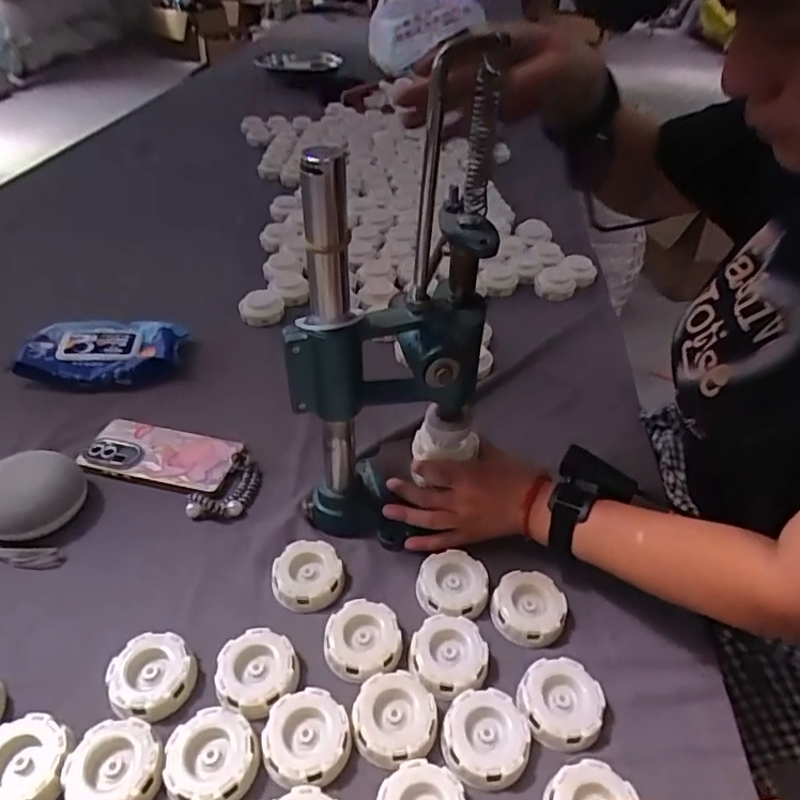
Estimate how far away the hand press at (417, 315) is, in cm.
51.7
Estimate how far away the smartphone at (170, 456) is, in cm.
66.1
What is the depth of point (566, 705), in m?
0.451
